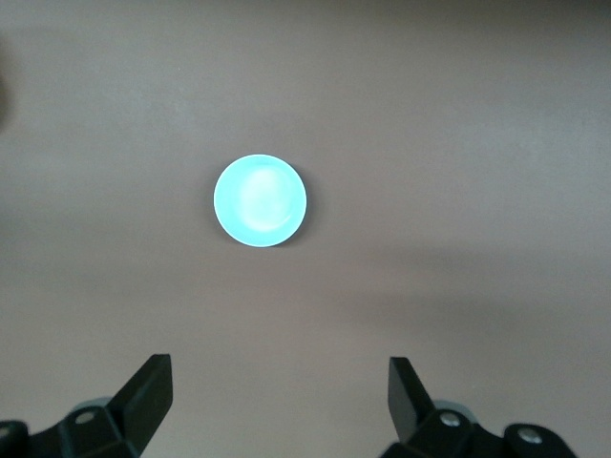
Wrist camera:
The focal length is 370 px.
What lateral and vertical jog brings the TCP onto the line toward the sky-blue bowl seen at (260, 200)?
Left 2.1 in and up 2.4 in

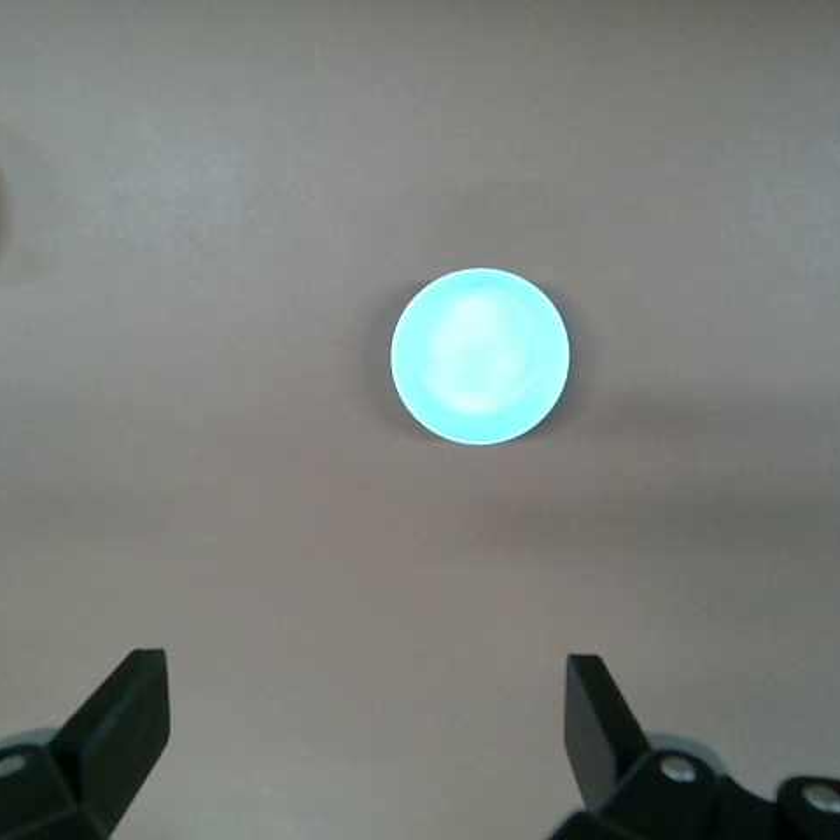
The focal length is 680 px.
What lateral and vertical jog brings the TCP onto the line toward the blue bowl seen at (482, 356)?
Right 2.4 in and up 2.7 in

